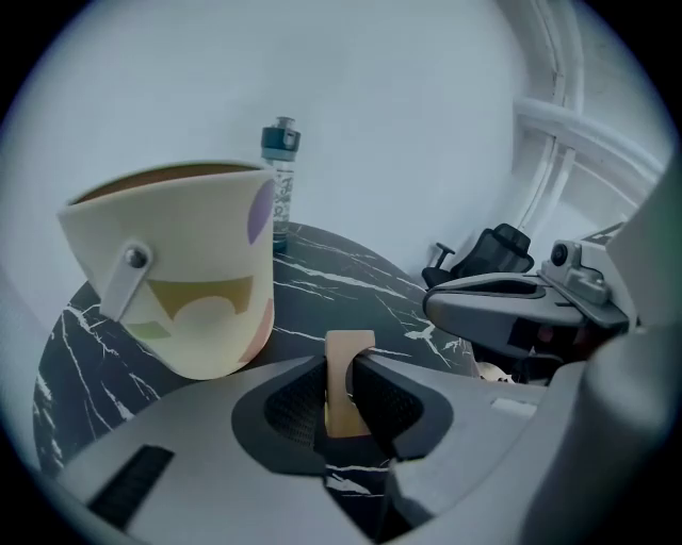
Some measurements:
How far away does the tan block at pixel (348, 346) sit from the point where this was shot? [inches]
Approximately 4.0 in.
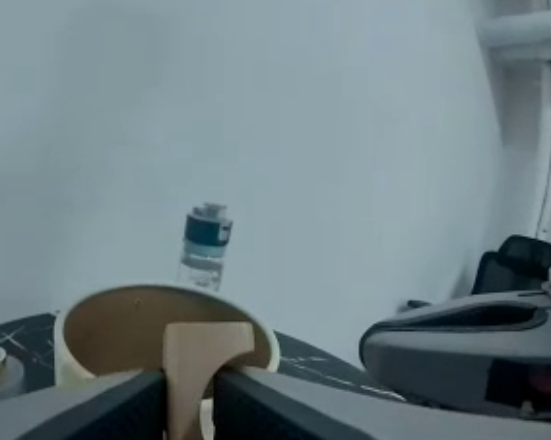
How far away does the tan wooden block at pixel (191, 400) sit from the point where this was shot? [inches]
Approximately 3.8 in.
